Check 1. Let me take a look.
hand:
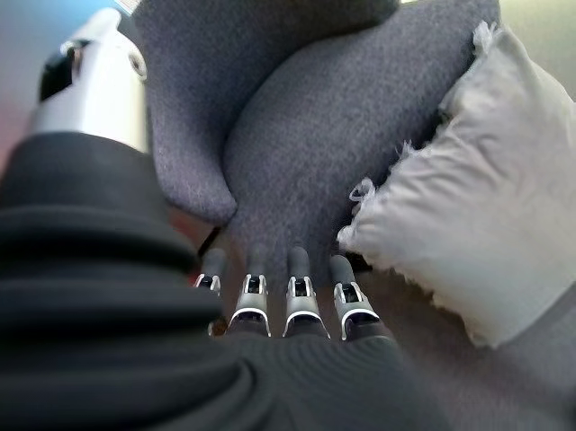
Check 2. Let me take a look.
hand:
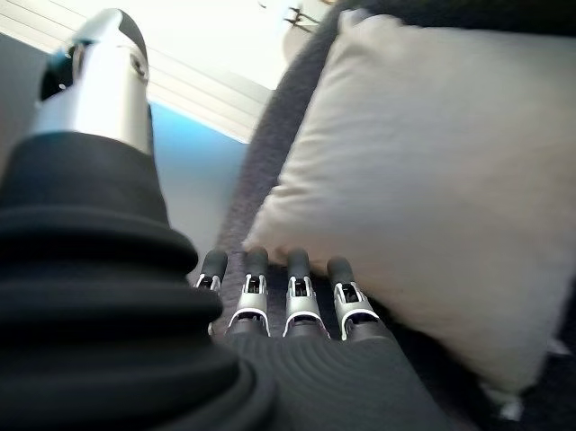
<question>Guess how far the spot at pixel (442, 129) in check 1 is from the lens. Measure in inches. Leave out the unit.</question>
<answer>15.7</answer>
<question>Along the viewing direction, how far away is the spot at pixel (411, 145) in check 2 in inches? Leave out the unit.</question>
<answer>12.1</answer>
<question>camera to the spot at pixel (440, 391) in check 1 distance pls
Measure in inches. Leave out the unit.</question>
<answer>20.7</answer>
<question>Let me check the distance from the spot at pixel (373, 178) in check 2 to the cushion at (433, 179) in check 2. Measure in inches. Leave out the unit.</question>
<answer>2.4</answer>
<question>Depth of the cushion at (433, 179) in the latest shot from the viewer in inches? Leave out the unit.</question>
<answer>11.7</answer>
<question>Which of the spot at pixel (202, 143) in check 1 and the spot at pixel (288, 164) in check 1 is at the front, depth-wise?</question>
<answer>spot at pixel (288, 164) in check 1</answer>
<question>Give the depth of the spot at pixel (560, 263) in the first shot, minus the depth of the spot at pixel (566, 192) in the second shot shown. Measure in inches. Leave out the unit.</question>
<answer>5.0</answer>
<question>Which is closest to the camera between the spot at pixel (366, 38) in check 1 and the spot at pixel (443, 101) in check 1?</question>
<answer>spot at pixel (443, 101) in check 1</answer>
